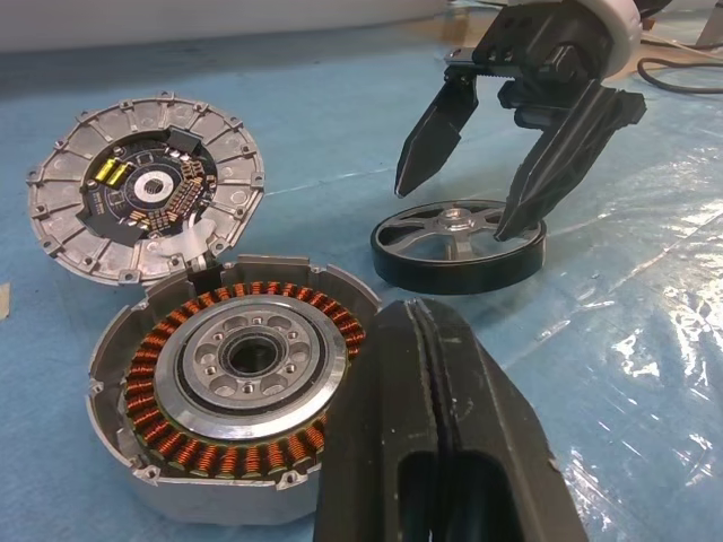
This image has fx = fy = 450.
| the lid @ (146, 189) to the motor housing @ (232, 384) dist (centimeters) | 10 |
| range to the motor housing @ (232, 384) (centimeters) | 14 |
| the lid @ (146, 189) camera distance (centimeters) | 18 |
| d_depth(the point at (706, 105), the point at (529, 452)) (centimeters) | 42 |
